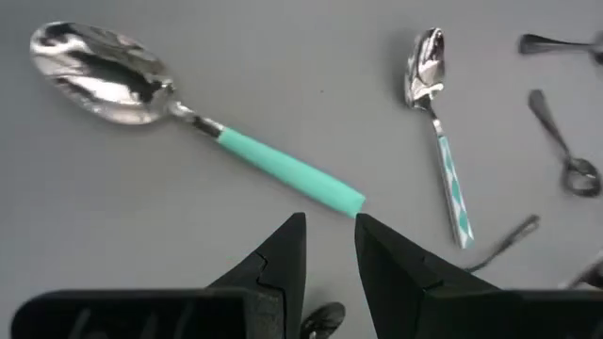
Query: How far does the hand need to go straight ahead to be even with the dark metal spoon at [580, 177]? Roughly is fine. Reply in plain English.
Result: The remaining forward travel before the fingers are even with the dark metal spoon at [580, 177] is 220 millimeters.
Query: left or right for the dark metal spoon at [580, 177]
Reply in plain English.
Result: With respect to the fingers, the dark metal spoon at [580, 177] is located on the right.
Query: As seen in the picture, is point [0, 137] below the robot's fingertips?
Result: No.
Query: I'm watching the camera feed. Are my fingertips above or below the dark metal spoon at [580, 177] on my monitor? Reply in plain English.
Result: In the image, the fingertips are below the dark metal spoon at [580, 177].
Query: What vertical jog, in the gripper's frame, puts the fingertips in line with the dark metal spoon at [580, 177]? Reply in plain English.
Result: The TCP, moving up or down in the gripper's own frame to center on the dark metal spoon at [580, 177], needs to go 65 millimeters down.
